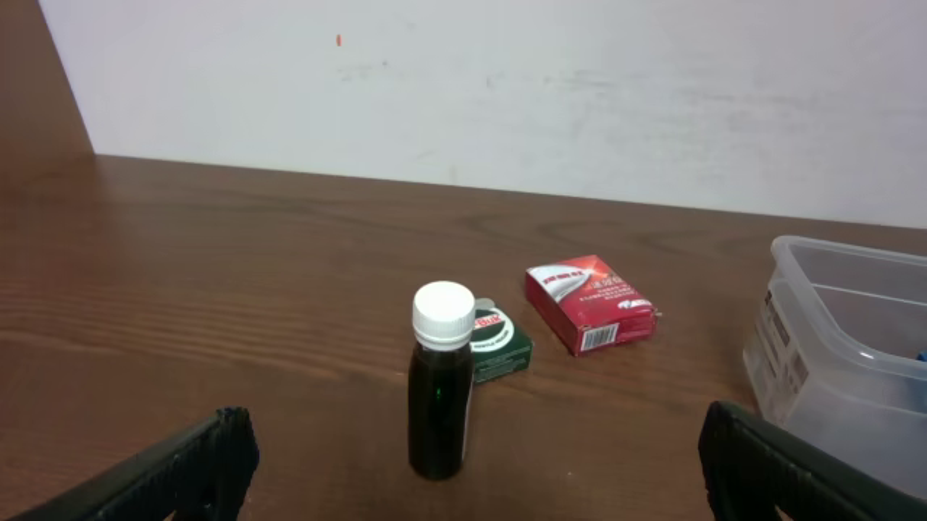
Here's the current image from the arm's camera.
- To bring the camera into contact with one of the green packet seen at 500,342 or the small dark bottle seen at 442,306, which needs more travel?
- The green packet
- Dragging both straight at the camera, does the small dark bottle seen at 442,306 reach it after the green packet seen at 500,342?
- No
